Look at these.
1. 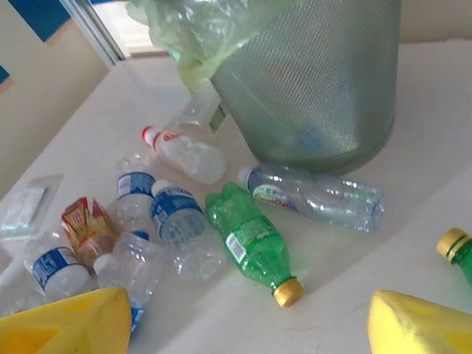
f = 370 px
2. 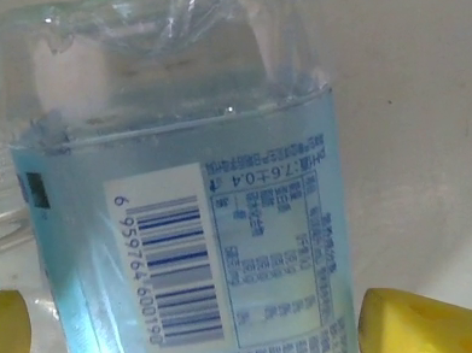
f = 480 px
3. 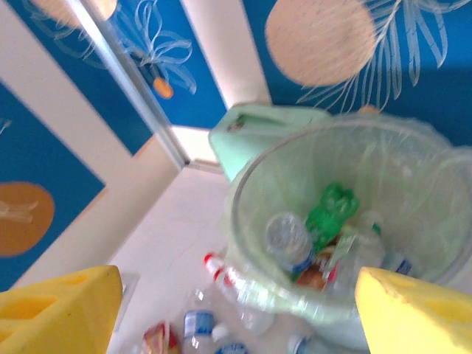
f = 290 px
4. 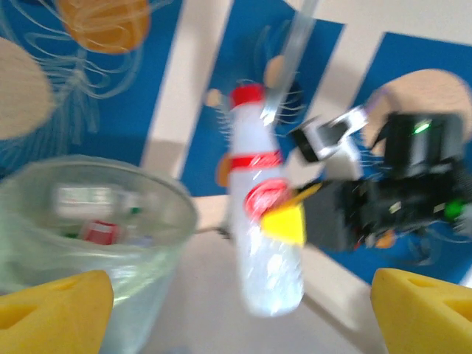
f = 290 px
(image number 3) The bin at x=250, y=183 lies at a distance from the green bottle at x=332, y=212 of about 153 millimetres.
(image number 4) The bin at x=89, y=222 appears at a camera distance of 451 millimetres.
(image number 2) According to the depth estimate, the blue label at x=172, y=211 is 70 millimetres from the camera.
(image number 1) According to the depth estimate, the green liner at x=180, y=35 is 328 millimetres from the camera.
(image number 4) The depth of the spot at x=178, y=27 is 617 millimetres.
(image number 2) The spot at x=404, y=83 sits 125 millimetres from the camera.
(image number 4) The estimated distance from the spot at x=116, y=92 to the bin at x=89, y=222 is 279 millimetres.
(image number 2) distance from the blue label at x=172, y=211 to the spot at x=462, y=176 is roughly 95 millimetres
